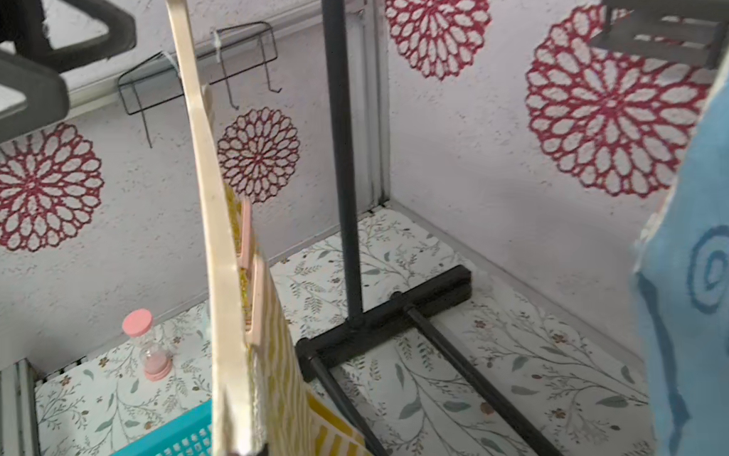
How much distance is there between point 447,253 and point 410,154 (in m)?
0.18

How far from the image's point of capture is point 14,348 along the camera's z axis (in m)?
0.68

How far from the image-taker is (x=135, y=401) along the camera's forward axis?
64.3 centimetres

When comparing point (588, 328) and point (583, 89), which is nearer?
point (583, 89)

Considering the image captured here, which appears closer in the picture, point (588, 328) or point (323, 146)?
point (588, 328)

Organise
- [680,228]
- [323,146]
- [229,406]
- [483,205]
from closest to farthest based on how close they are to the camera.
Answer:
[229,406]
[680,228]
[483,205]
[323,146]

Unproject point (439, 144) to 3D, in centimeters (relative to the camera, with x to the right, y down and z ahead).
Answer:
(11.0, -13.0, 86.1)

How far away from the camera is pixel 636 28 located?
0.45 meters

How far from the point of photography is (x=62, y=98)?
0.17 m

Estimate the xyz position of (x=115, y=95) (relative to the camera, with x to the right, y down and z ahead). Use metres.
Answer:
(-0.346, -0.174, 0.602)

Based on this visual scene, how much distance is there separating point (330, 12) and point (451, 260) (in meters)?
0.49

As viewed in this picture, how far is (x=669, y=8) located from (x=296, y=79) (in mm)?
526

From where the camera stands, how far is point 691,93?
1.847 feet

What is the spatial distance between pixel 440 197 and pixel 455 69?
21.8 cm

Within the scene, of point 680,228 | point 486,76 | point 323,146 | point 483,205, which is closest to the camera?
point 680,228

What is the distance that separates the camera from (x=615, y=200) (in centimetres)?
66.9

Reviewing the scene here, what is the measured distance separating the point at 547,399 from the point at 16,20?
0.66 meters

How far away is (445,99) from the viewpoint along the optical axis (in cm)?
81.0

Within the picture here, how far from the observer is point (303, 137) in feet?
2.86

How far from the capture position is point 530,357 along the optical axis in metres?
0.70

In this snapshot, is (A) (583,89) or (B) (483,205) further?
(B) (483,205)

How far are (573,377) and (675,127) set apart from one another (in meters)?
0.29

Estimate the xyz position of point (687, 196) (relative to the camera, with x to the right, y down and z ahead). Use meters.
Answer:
(0.168, -0.016, 0.320)
